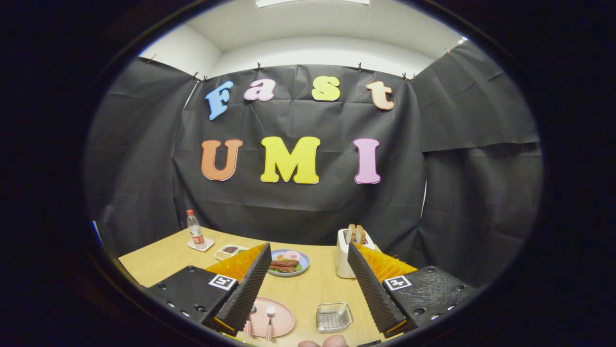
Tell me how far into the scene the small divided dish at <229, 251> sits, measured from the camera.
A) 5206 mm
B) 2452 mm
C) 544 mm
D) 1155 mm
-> C) 544 mm
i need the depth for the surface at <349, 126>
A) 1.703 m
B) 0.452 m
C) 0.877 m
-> C) 0.877 m
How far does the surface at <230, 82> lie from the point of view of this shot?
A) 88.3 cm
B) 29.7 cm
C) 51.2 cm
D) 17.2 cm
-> A) 88.3 cm
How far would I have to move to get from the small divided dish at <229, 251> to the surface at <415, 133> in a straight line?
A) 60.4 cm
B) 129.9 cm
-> B) 129.9 cm
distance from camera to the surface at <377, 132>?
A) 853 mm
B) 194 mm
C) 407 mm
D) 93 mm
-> A) 853 mm
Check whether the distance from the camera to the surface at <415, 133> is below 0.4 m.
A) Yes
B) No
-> B) No
